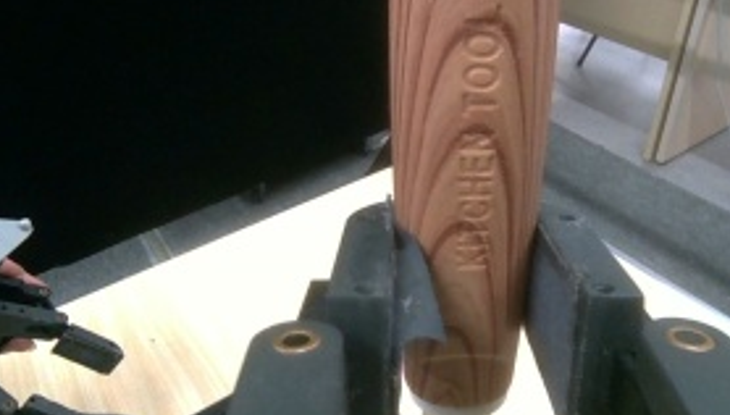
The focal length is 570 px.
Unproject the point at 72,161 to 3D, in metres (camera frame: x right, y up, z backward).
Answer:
(-0.595, 0.094, -1.213)

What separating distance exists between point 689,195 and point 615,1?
0.635m

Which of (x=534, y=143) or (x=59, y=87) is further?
(x=59, y=87)

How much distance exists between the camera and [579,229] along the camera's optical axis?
8.9 cm

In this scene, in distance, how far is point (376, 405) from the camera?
78 mm

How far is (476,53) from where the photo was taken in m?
0.078

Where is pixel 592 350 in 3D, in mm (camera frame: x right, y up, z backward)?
(30, -19, -74)

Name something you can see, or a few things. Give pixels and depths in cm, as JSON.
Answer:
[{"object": "wooden handle", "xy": [476, 132], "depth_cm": 8.2}]

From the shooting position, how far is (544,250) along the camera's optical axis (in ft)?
0.285

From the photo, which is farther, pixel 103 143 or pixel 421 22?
pixel 103 143

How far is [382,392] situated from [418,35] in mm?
50

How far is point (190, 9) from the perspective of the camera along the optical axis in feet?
3.871

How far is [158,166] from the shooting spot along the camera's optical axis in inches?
52.07

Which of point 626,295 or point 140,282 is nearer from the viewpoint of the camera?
point 626,295

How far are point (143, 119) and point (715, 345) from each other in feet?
4.274

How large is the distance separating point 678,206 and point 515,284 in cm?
179.2

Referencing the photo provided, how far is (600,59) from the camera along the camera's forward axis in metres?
2.417

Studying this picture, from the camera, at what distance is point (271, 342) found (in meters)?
0.070
